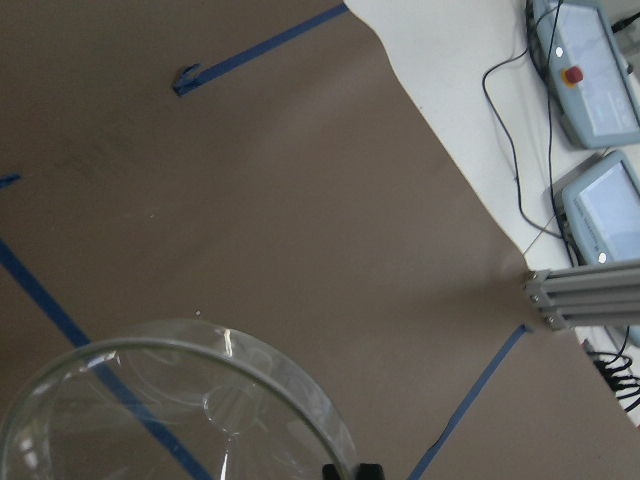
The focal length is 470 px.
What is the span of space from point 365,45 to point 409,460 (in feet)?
1.271

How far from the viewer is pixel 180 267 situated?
363 mm

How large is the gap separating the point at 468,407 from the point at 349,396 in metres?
0.120

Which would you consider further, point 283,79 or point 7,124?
point 283,79

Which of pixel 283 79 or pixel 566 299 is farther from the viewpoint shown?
pixel 566 299

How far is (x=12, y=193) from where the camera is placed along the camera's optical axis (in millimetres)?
332

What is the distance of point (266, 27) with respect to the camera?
1.391ft

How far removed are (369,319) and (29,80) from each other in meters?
0.329

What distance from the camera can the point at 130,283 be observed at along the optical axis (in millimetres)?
349

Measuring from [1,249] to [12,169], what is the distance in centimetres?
5.8

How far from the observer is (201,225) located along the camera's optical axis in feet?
1.226

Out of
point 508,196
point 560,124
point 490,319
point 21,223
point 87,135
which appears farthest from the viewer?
point 560,124

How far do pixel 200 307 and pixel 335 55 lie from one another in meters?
0.266

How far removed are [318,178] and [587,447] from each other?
38.5 centimetres

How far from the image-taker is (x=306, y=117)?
42.2cm

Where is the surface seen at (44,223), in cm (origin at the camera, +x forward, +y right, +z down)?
(33.6, -20.0, -1.4)

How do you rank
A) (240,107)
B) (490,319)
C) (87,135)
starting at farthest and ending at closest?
(490,319) > (240,107) > (87,135)

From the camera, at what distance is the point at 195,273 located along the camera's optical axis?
36.6 cm

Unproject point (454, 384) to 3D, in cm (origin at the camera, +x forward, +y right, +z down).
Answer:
(42.7, 12.3, 13.0)

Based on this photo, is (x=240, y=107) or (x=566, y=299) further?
(x=566, y=299)

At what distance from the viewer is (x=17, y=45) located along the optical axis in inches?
13.78

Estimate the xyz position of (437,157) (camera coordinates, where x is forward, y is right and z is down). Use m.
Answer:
(0.470, 0.118, -0.086)

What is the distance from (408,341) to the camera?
16.48 inches
